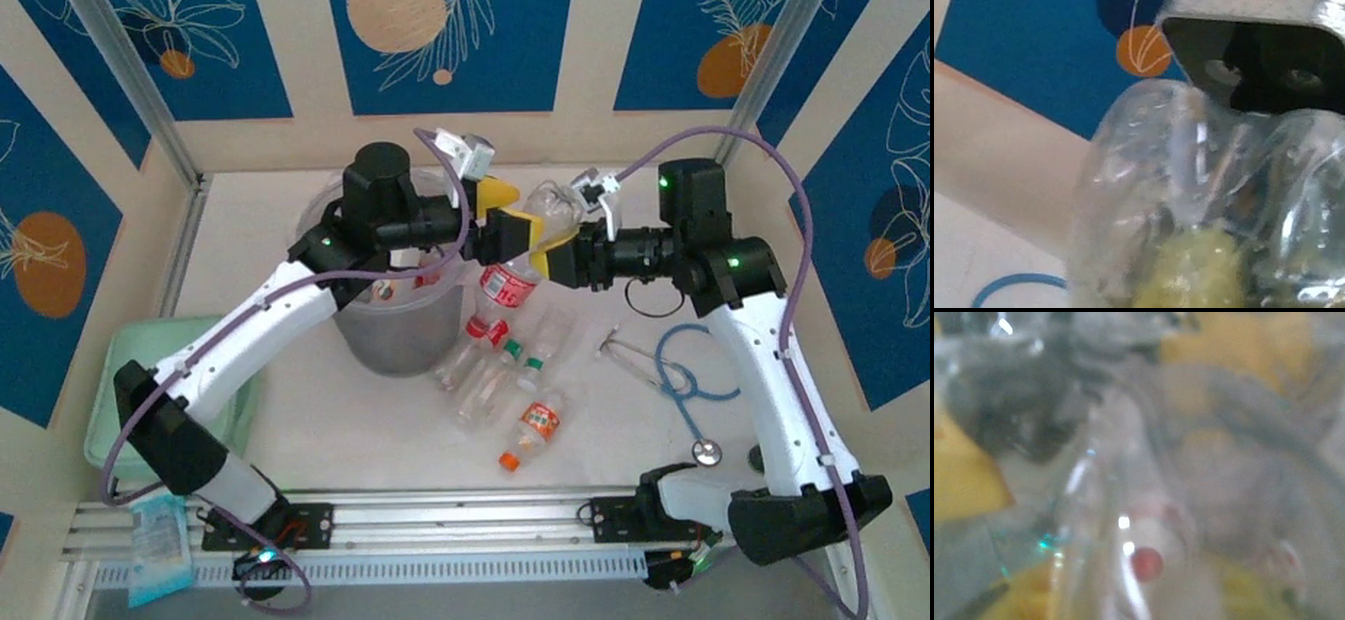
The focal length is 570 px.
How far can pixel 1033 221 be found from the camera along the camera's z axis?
754 mm

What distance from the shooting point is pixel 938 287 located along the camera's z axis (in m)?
0.57

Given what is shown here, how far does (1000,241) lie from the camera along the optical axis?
665mm

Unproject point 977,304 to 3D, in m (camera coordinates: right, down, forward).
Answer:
(-0.168, 0.155, 0.575)

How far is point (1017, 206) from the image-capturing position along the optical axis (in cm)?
74.8

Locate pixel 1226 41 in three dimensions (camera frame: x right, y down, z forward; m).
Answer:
(0.018, -0.023, 0.117)

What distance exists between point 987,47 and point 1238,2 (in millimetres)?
587

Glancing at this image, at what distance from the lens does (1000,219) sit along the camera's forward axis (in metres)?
0.76

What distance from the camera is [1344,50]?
0.10m

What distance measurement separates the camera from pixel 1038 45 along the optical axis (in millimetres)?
641

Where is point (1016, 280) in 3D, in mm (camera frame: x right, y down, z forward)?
(-138, 140, 625)

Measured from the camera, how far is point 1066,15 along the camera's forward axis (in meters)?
0.62

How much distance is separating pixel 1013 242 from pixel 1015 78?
0.20 meters

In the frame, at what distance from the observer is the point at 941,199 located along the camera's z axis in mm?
672

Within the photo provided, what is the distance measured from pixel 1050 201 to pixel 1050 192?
13 mm

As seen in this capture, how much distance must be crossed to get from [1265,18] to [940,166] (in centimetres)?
70.0
